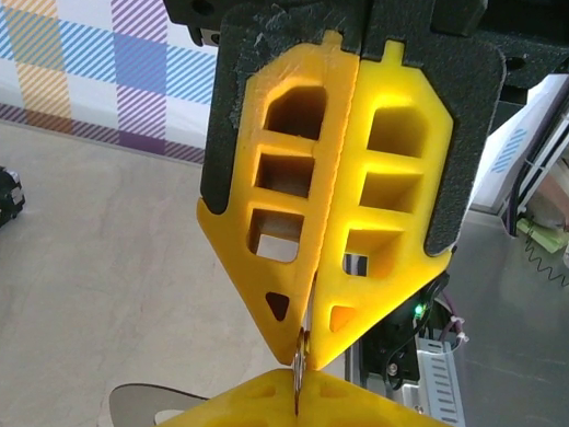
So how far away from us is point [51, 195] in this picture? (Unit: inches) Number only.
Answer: 24.5
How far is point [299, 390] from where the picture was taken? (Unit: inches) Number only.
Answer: 3.1
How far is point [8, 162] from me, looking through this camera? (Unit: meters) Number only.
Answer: 0.659
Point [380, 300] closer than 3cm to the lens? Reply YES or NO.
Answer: NO
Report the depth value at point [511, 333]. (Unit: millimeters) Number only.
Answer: 577
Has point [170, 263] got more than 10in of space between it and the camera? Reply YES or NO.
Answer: YES
